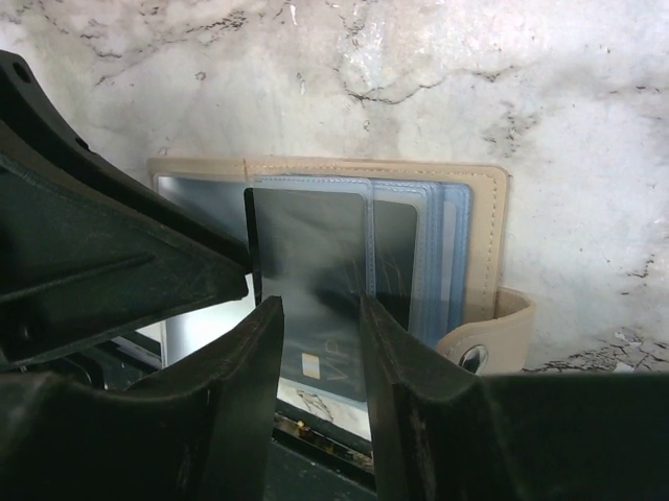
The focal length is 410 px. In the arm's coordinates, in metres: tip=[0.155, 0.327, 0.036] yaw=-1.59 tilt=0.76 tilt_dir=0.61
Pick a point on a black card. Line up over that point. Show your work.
Black card: at (395, 219)
Going straight down, the gripper lands at: (336, 295)
Error right in the image: about 0.023 m
Error up in the image: about 0.032 m
Image right, in the arm's axes = (cos(yaw), sin(yaw)) = (cos(-1.59), sin(-1.59)) = (-0.019, -1.000)
Image up, in the arm's axes = (-sin(yaw), cos(yaw)) = (1.000, -0.019)
Move = error right * image right + error up * image up = 0.023 * (-0.019, -1.000) + 0.032 * (1.000, -0.019) = (0.032, -0.024) m
New position = tip + move = (0.155, 0.327) + (0.032, -0.024) = (0.187, 0.303) m
Length of the move = sqrt(0.032^2 + (-0.024)^2) = 0.040 m
Already lined up (within 0.02 m)? 0.040 >= 0.02, so no
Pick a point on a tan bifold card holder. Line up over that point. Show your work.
Tan bifold card holder: at (493, 336)
Going straight down, the gripper lands at: (336, 295)
Error right in the image: about 0.059 m
Error up in the image: about 0.001 m
Image right, in the arm's axes = (cos(yaw), sin(yaw)) = (cos(-1.59), sin(-1.59)) = (-0.019, -1.000)
Image up, in the arm's axes = (-sin(yaw), cos(yaw)) = (1.000, -0.019)
Move = error right * image right + error up * image up = 0.059 * (-0.019, -1.000) + 0.001 * (1.000, -0.019) = (0.000, -0.059) m
New position = tip + move = (0.155, 0.327) + (0.000, -0.059) = (0.155, 0.268) m
Length of the move = sqrt(0.000^2 + (-0.059)^2) = 0.059 m
Already lined up (within 0.02 m)? 0.059 >= 0.02, so no
